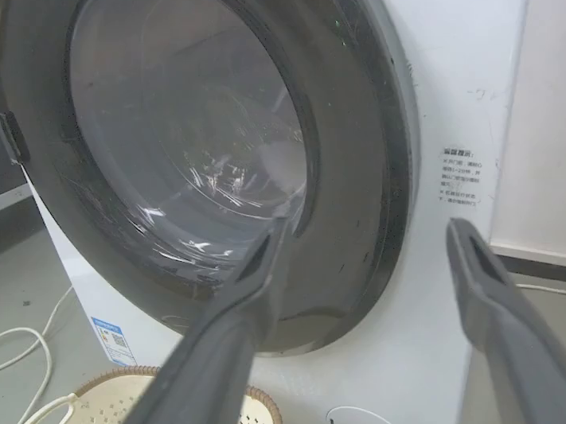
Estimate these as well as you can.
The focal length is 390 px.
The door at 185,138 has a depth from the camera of 48.1 cm.
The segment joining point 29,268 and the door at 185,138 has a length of 92.0 cm.
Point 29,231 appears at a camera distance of 137.2 cm.
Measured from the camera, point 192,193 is 52.3 cm away.
